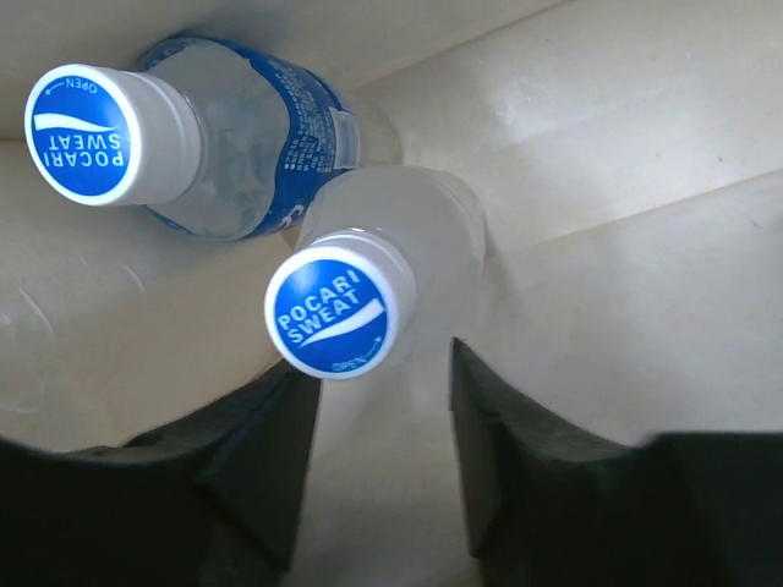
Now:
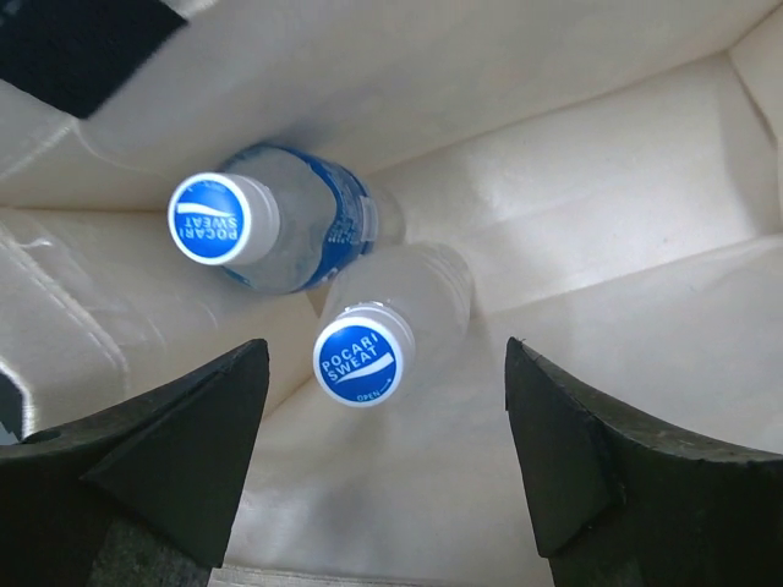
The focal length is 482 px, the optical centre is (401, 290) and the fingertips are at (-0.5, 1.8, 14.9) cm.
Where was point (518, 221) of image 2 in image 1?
[538, 142]
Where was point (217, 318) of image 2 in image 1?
[144, 282]
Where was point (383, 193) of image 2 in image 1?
[374, 113]
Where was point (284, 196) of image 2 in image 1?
[211, 104]
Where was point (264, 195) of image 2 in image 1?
[170, 100]
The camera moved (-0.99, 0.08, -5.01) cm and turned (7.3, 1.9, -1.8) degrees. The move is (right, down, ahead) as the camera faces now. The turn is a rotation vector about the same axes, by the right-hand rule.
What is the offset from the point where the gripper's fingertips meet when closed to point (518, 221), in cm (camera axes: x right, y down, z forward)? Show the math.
Same point in image 1: (538, 142)
Lens distortion: small
Corrected for the turn = (538, 142) rotated by (-7.3, -1.9, 1.8) degrees = (521, 212)
Parallax in y = 212 - 221 = -9 px, too small to triangulate
Depth ≈ 33.5 cm
Right of the camera = (x - centre x) × depth / focal length = (518 - 401) × 33.5 / 482 = 8.1 cm
Down from the camera = (y - centre y) × depth / focal length = (221 - 290) × 33.5 / 482 = -4.8 cm
From the fingertips = (right, down, depth) - fingertips = (8.1, -4.8, 33.5) - (-0.5, 1.8, 14.9) = (8.6, -6.6, 18.6) cm
If I closed now, would that point be between the fingertips? no
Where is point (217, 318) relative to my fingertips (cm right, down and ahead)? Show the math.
Same point in image 1: (144, 282)
Lens distortion: small
Corrected for the turn = (144, 282) rotated by (-7.3, -1.9, 1.8) degrees = (121, 336)
Parallax in x = 121 - 217 = -96 px
Pixels from centre = 121 - 401 = -280 px
Depth = (focal length × move right - pixels from centre × move ahead) / parallax = (482 × (-0.99) - (-280) × (-5.01)) / (-96) = (-477.18 - 1402.8) / (-96) = -1879.98 / (-96) = 19.6 cm
Right of the camera = (x - centre x) × depth / focal length = (217 - 401) × 19.6 / 482 = -7.5 cm
Down from the camera = (y - centre y) × depth / focal length = (318 - 290) × 19.6 / 482 = 1.1 cm
From the fingertips = (right, down, depth) - fingertips = (-7.5, 1.1, 19.6) - (-0.5, 1.8, 14.9) = (-7.0, -0.7, 4.7) cm
If I closed now, would that point be between the fingertips? no
